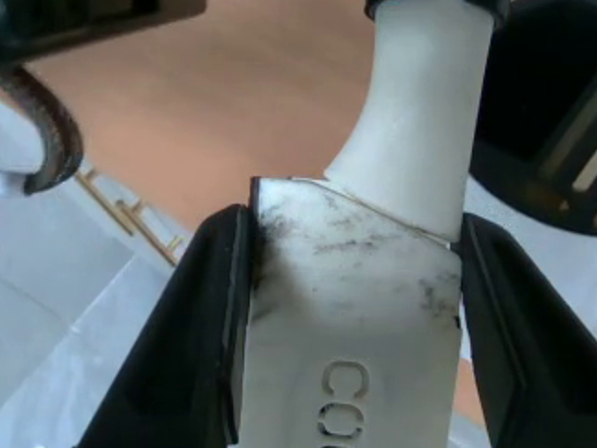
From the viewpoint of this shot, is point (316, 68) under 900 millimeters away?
yes

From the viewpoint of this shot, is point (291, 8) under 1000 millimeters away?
yes

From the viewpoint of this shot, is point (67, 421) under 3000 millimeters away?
yes

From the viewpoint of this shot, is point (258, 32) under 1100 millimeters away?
yes

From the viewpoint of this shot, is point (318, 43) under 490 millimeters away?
no

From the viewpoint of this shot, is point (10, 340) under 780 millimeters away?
no

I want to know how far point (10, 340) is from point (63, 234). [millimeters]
246

